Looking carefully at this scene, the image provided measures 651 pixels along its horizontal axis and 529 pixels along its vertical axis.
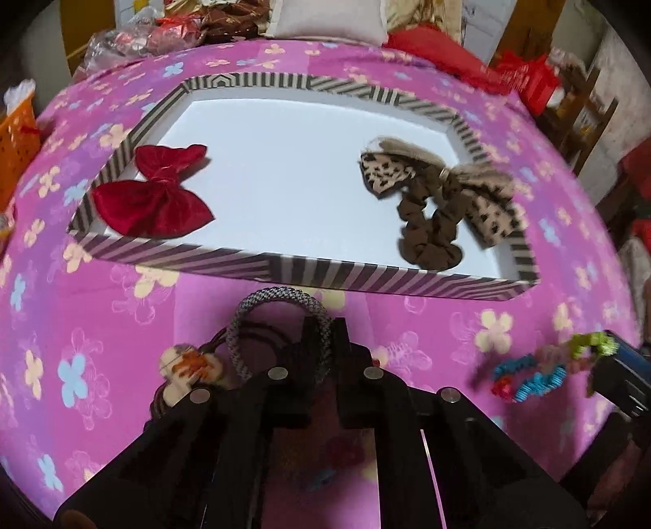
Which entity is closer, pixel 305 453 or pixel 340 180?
pixel 305 453

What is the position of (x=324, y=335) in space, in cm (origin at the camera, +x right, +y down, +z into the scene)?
(0.1, 3.4, 12.1)

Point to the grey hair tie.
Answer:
(281, 299)

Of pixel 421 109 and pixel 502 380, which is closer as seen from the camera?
pixel 502 380

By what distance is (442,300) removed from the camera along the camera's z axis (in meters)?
0.156

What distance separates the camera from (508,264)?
0.161 m

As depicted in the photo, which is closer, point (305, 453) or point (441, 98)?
point (305, 453)

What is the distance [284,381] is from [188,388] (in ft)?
0.203

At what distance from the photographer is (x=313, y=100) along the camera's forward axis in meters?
0.240

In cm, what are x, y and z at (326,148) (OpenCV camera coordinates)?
(0.4, -10.5, 20.6)

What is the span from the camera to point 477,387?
5.12 inches

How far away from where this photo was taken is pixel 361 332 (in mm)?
140

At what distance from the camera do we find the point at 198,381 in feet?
0.342

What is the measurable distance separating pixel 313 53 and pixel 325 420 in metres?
0.546

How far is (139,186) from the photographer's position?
0.421 ft

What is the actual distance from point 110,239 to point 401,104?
0.993 ft

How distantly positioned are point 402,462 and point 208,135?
0.865 feet

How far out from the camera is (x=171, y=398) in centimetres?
9.3
